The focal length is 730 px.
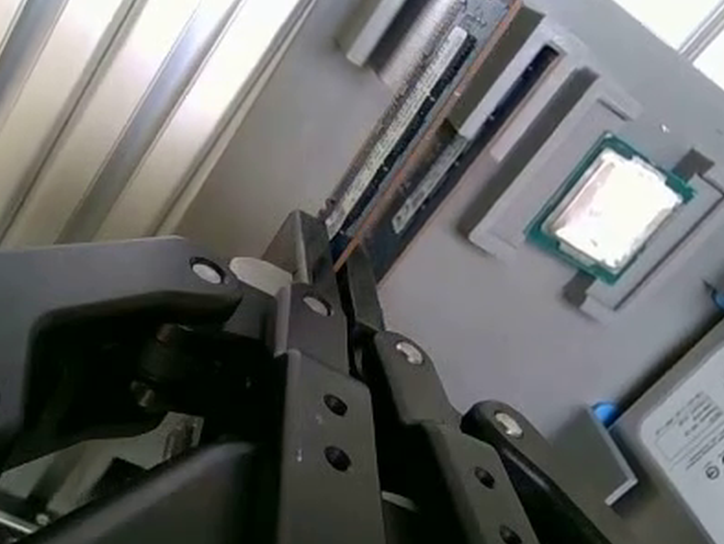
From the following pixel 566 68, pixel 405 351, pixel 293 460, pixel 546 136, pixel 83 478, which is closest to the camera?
pixel 293 460

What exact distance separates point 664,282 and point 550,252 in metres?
0.04

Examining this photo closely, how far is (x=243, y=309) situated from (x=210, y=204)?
113 mm

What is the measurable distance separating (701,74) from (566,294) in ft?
0.25

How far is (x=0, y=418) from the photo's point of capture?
6.3 centimetres

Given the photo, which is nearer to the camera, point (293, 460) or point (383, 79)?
point (293, 460)

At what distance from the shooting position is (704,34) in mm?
222

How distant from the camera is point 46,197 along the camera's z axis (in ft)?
0.71

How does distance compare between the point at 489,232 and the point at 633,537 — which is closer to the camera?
the point at 633,537

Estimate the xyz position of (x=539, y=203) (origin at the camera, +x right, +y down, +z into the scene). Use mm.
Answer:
(52, -20, 223)

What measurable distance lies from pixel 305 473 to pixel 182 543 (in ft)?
0.05

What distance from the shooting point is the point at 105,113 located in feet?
0.68

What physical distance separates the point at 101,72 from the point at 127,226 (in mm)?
48

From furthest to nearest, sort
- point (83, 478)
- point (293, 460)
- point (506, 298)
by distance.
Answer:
1. point (83, 478)
2. point (506, 298)
3. point (293, 460)

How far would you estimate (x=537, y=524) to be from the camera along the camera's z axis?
10.6 centimetres

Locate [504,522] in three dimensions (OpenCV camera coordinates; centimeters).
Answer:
(1.6, 2.9, 8.6)

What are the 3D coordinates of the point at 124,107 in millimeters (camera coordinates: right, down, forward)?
(-69, -48, 206)

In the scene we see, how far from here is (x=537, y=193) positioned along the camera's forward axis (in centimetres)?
22.1

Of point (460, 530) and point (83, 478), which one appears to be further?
point (83, 478)

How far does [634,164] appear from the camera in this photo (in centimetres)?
21.9

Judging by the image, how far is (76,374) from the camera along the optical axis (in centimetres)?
9.2

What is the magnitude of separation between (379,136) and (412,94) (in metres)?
0.01

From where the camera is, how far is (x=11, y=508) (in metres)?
0.27
